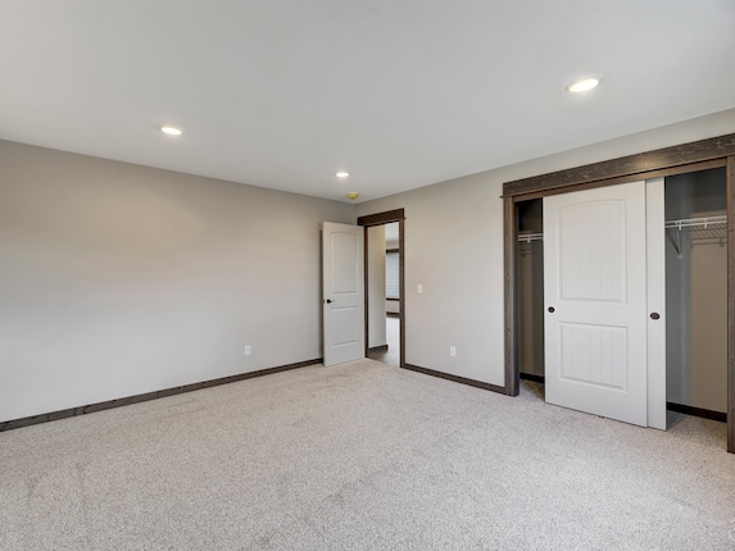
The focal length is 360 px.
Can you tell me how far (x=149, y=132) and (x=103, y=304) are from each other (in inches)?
67.2

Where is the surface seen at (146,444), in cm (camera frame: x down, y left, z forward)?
(127, 166, 262)

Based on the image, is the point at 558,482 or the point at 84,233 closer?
the point at 558,482

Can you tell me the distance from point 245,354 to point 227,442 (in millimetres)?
1731

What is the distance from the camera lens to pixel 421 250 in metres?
4.62

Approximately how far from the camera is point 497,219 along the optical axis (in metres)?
3.84

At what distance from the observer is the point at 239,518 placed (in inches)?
72.3

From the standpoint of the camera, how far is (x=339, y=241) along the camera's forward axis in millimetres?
5089

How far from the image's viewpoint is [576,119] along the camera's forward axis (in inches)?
106

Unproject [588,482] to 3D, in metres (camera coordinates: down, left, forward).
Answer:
(1.25, -1.32, 2.21)

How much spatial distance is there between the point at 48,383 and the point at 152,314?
3.22 feet

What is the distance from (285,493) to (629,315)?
3.00 m

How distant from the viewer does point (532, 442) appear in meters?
2.72

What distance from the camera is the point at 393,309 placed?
35.6 ft

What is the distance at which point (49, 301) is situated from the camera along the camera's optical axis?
119 inches

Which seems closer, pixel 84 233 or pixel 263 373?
pixel 84 233

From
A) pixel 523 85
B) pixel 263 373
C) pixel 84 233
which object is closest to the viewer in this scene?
pixel 523 85

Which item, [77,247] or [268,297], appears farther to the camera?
[268,297]

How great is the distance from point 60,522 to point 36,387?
5.81ft

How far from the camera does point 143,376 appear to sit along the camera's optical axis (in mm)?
3539

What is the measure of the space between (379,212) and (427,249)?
1061 mm

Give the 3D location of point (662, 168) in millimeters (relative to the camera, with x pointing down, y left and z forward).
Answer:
(-830, -2280, 2868)

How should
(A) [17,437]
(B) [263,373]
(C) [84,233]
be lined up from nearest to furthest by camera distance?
(A) [17,437] → (C) [84,233] → (B) [263,373]
